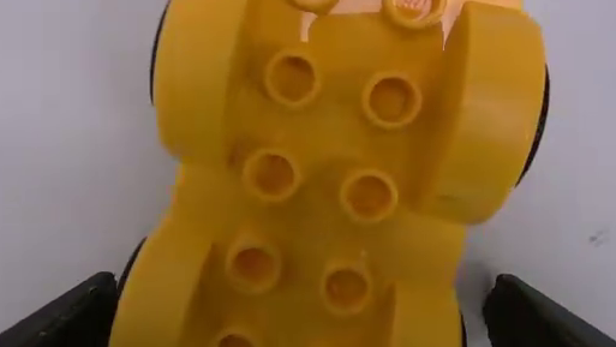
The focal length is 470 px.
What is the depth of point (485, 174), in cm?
6.6
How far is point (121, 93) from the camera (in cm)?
10.2
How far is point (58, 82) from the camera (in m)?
0.103
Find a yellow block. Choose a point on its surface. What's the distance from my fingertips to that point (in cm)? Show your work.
Where the fingertips would meet: pixel (303, 301), depth ~ 9.5 cm
Yellow block: pixel (351, 85), depth ~ 7.4 cm
Ahead = object depth - fingertip depth = 7.4 - 9.5 = -2.1 cm
Right of the fingertips ~ 0.7 cm
Down from the fingertips ~ -4.2 cm
Straight-line distance = sqrt(ahead**2 + right**2 + down**2) = sqrt((-2.1)**2 + 0.7**2 + (-4.2)**2) = 4.7 cm
